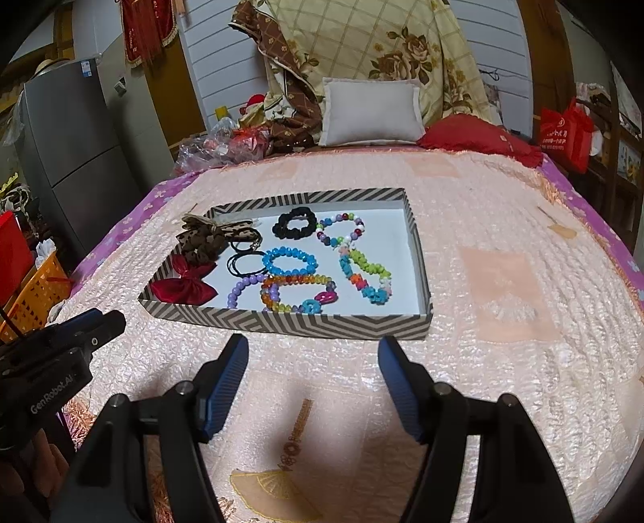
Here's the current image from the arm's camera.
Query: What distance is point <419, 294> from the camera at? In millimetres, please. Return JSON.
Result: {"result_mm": 222}
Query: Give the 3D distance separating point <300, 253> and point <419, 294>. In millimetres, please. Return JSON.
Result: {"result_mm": 149}
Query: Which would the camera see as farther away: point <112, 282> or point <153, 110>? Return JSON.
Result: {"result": "point <153, 110>"}
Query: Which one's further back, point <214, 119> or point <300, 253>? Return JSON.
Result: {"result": "point <214, 119>"}
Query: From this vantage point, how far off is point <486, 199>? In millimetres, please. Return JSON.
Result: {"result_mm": 339}
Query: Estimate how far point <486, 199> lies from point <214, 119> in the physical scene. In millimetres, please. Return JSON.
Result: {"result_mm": 1350}
